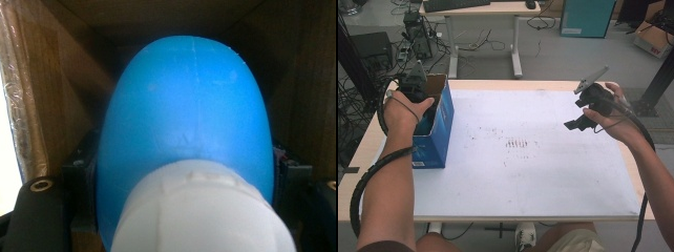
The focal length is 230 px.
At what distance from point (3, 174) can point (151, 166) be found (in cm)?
26.4

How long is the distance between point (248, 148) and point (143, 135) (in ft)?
0.11

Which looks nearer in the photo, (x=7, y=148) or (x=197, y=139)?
(x=197, y=139)

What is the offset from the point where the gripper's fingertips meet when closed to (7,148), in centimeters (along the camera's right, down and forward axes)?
(-18.3, 1.8, 13.1)

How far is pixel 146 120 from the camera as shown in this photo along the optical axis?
0.233ft

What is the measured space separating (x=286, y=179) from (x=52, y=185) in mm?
75

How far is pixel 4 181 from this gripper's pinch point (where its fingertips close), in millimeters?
244

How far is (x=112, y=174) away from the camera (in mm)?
73

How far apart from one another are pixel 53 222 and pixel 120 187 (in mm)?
23

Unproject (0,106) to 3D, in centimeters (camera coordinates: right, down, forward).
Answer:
(-18.5, -2.1, 23.7)

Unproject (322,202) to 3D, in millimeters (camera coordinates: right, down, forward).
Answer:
(43, 22, 67)

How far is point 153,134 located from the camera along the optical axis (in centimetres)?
7.0

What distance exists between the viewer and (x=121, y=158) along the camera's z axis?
0.07 m

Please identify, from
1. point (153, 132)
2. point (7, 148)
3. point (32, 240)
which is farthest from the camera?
point (7, 148)

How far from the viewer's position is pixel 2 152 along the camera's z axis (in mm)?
246

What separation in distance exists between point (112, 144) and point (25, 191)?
2.9cm

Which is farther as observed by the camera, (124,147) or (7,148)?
(7,148)

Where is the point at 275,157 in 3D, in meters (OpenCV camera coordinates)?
(0.039, 0.011, 0.086)

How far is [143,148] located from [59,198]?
0.091ft

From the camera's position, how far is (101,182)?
0.248ft

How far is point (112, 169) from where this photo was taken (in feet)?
0.24

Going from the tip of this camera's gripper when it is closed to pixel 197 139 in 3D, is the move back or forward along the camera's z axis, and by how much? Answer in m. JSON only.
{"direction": "back", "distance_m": 0.043}

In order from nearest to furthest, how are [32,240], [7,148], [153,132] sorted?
[32,240] < [153,132] < [7,148]

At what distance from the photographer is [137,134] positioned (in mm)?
71

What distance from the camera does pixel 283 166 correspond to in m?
0.08
